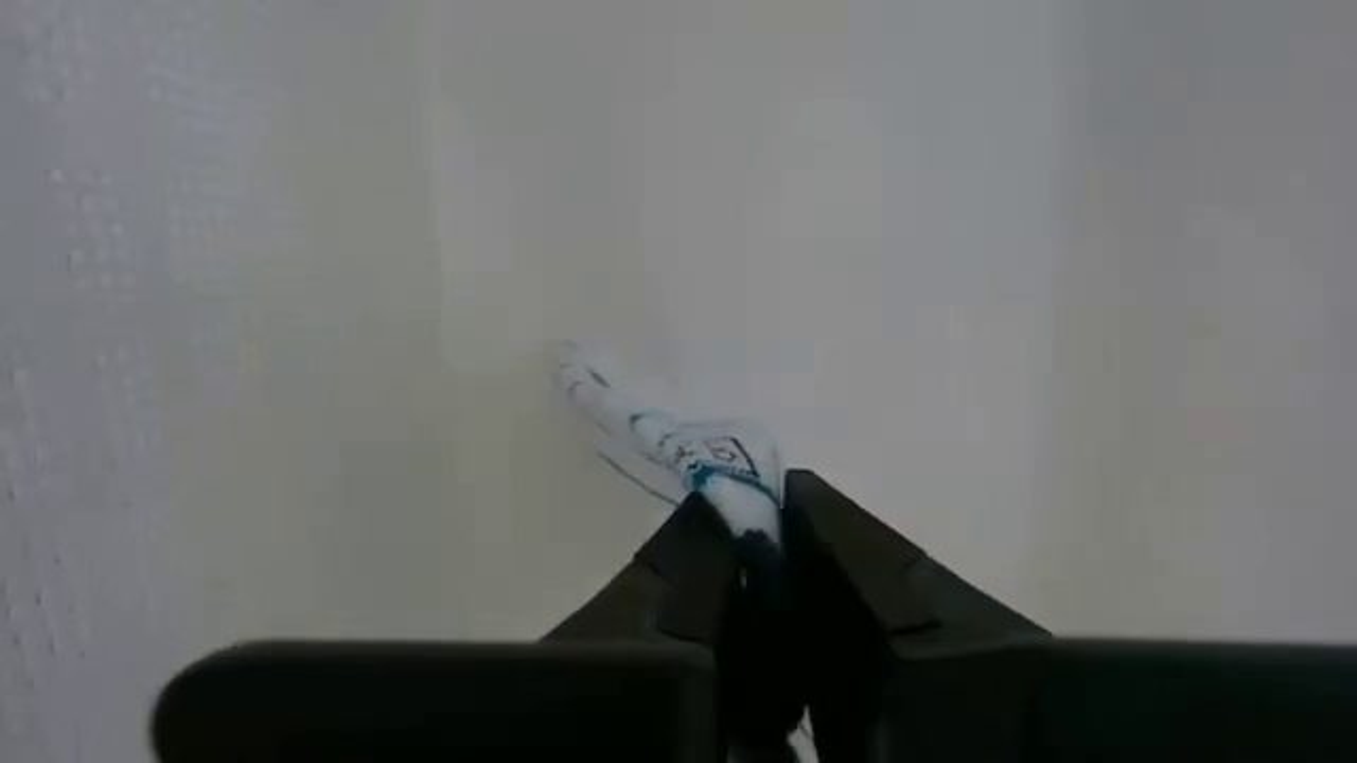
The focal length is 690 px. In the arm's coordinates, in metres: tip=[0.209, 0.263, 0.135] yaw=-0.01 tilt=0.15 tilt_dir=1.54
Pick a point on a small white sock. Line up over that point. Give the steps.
Small white sock: at (738, 505)
Going straight down, the gripper lands at: (715, 358)
Offset right in the image ≈ -0.003 m
Offset up in the image ≈ 0.007 m, ignoring height (the point only appears below the landing spot because of the viewpoint)
Image right, in the arm's axes = (cos(yaw), sin(yaw)) = (cos(-0.01), sin(-0.01)) = (1.000, -0.010)
Image up, in the arm's axes = (-sin(yaw), cos(yaw)) = (0.010, 1.000)
Move = offset right × image right + offset up × image up = -0.003 × (1.000, -0.010) + 0.007 × (0.010, 1.000) = (-0.003, 0.007) m
New position = tip + move = (0.209, 0.263) + (-0.003, 0.007) = (0.206, 0.270) m
Distance to move = √((-0.003)² + 0.007²) = 0.008 m
Lined up already (within 0.02 m)? 0.008 < 0.02, so yes
